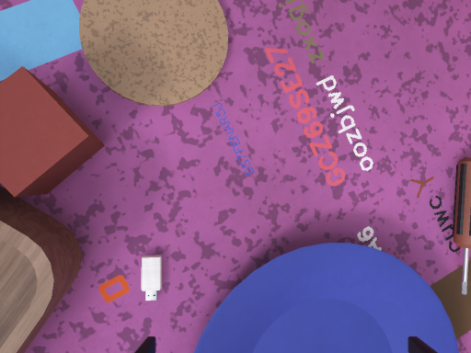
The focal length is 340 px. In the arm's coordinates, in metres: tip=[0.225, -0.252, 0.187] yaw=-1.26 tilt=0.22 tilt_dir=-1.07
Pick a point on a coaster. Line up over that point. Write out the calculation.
Coaster: pixel (155, 47)
Going straight down, the gripper lands at: (212, 246)
Offset right in the image ≈ -0.038 m
Offset up in the image ≈ 0.134 m
Image right, in the arm's axes = (cos(yaw), sin(yaw)) = (cos(-1.26), sin(-1.26)) = (0.306, -0.952)
Image up, in the arm's axes = (-sin(yaw), cos(yaw)) = (0.952, 0.306)
Move = offset right × image right + offset up × image up = -0.038 × (0.306, -0.952) + 0.134 × (0.952, 0.306) = (0.116, 0.077) m
Target = tip + move = (0.225, -0.252) + (0.116, 0.077) = (0.341, -0.175) m
Distance to move = √(0.116² + 0.077²) = 0.139 m
Already lined up (within 0.02 m)? 0.139 ≥ 0.02, so no
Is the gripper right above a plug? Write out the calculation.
Plug: pixel (151, 276)
Going straight down, the gripper lands at: (212, 246)
Offset right in the image ≈ -0.041 m
Offset up in the image ≈ -0.016 m
Image right, in the arm's axes = (cos(yaw), sin(yaw)) = (cos(-1.26), sin(-1.26)) = (0.306, -0.952)
Image up, in the arm's axes = (-sin(yaw), cos(yaw)) = (0.952, 0.306)
Move = offset right × image right + offset up × image up = -0.041 × (0.306, -0.952) + (-0.016) × (0.952, 0.306) = (-0.028, 0.034) m
Target = tip + move = (0.225, -0.252) + (-0.028, 0.034) = (0.197, -0.218) m
Distance to move = √((-0.028)² + 0.034²) = 0.044 m
Lined up (within 0.02 m)? 0.044 ≥ 0.02, so no
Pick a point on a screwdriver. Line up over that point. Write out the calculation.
Screwdriver: pixel (463, 214)
Going straight down, the gripper lands at: (212, 246)
Offset right in the image ≈ 0.192 m
Offset up in the image ≈ 0.018 m
Image right, in the arm's axes = (cos(yaw), sin(yaw)) = (cos(-1.26), sin(-1.26)) = (0.306, -0.952)
Image up, in the arm's axes = (-sin(yaw), cos(yaw)) = (0.952, 0.306)
Move = offset right × image right + offset up × image up = 0.192 × (0.306, -0.952) + 0.018 × (0.952, 0.306) = (0.076, -0.177) m
Target = tip + move = (0.225, -0.252) + (0.076, -0.177) = (0.301, -0.429) m
Distance to move = √(0.076² + (-0.177)²) = 0.193 m
Already lined up (within 0.02 m)? 0.193 ≥ 0.02, so no
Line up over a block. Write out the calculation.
Block: pixel (39, 136)
Going straight down, the gripper lands at: (212, 246)
Offset right in the image ≈ -0.094 m
Offset up in the image ≈ 0.068 m
Image right, in the arm's axes = (cos(yaw), sin(yaw)) = (cos(-1.26), sin(-1.26)) = (0.306, -0.952)
Image up, in the arm's axes = (-sin(yaw), cos(yaw)) = (0.952, 0.306)
Move = offset right × image right + offset up × image up = -0.094 × (0.306, -0.952) + 0.068 × (0.952, 0.306) = (0.036, 0.110) m
Target = tip + move = (0.225, -0.252) + (0.036, 0.110) = (0.261, -0.142) m
Distance to move = √(0.036² + 0.110²) = 0.116 m
Already lined up (within 0.02 m)? 0.116 ≥ 0.02, so no
